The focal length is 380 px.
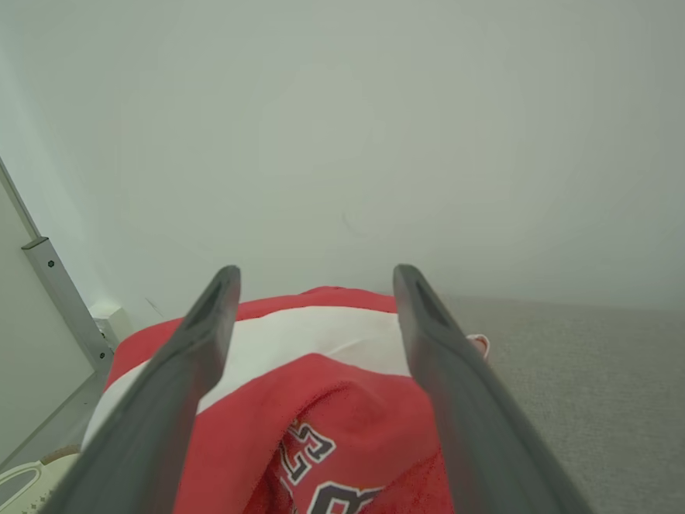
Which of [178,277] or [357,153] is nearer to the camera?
[357,153]

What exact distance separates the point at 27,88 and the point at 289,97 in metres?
0.50

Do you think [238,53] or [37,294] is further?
[37,294]

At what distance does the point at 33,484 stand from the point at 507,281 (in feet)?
2.38

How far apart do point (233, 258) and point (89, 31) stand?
40.7 centimetres

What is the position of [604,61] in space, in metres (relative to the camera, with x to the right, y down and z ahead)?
(0.256, -0.191, 0.383)

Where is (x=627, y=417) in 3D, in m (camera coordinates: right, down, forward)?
(0.165, 0.093, 0.223)

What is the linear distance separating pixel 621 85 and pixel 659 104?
40 mm

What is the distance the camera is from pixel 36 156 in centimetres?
62.8

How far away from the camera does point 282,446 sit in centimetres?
13.8

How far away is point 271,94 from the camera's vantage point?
0.49m

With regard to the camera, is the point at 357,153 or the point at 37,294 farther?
the point at 37,294

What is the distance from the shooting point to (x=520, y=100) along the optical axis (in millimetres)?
418

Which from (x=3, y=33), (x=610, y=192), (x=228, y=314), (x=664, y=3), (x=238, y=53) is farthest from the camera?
(x=3, y=33)

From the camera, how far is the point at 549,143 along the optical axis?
0.43 metres

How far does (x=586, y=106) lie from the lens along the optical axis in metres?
0.40

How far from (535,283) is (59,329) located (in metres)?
0.81

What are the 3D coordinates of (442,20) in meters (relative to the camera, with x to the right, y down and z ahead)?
(0.106, -0.251, 0.409)

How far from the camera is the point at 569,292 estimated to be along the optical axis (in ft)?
1.58

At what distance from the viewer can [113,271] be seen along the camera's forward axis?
0.74 metres

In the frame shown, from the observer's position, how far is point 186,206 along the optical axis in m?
0.61

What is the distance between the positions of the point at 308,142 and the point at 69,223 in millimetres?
523

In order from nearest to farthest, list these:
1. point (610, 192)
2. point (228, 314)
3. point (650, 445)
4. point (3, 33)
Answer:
point (228, 314) < point (650, 445) < point (610, 192) < point (3, 33)
